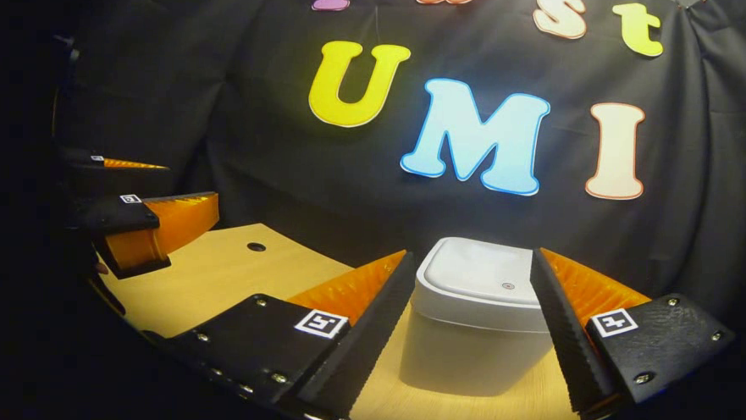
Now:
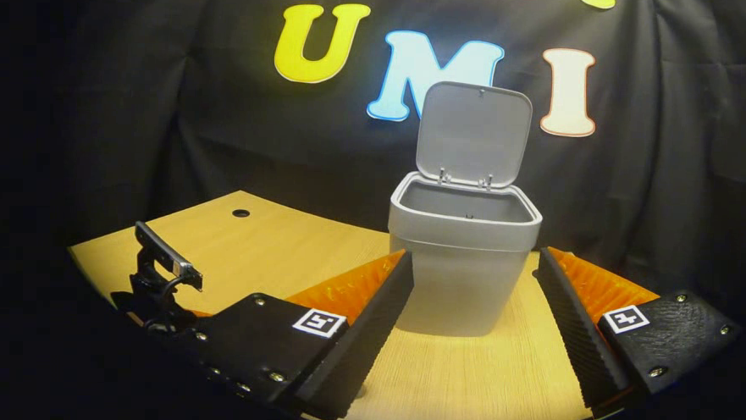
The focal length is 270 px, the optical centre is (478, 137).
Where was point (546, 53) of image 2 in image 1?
[594, 108]
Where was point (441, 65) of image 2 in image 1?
[482, 119]
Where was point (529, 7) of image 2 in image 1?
[576, 56]
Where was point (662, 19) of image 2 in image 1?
[709, 64]
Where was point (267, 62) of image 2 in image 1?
[301, 99]
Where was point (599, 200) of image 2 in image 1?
[639, 263]
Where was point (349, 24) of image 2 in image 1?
[388, 66]
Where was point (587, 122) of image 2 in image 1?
[634, 184]
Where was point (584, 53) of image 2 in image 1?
[634, 108]
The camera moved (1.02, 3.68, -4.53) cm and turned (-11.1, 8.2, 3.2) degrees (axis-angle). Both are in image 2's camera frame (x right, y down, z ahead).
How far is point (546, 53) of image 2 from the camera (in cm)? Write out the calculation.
Match in image 1: (594, 108)
Lens distortion: too large to triangulate
Estimated depth ≈ 74.8 cm
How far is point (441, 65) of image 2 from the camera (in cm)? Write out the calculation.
Match in image 1: (482, 119)
Lens distortion: too large to triangulate
Estimated depth ≈ 71.7 cm
